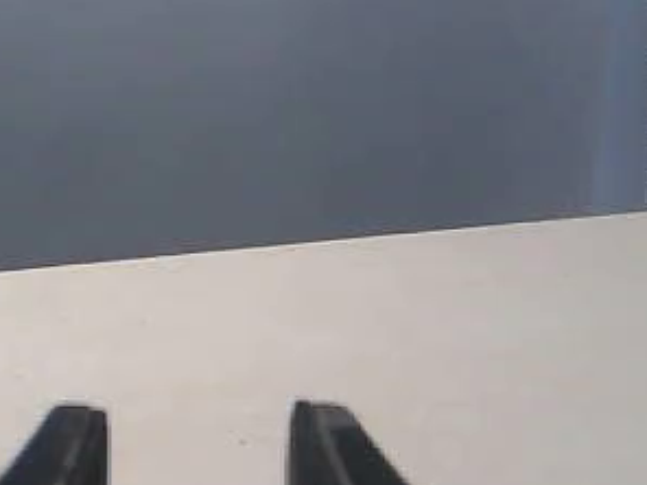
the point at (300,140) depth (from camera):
1.000 metres.
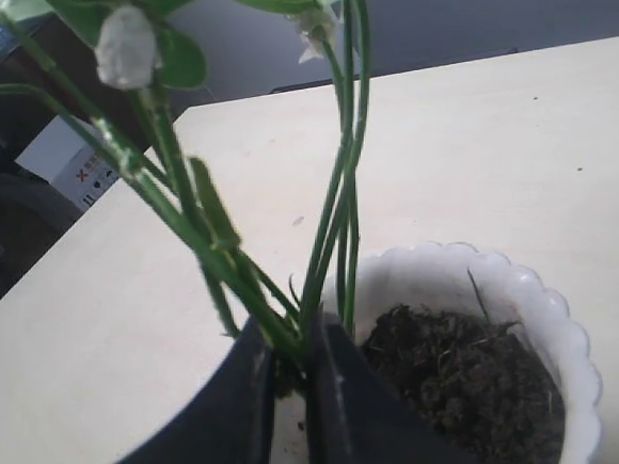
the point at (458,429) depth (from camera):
0.172 metres.
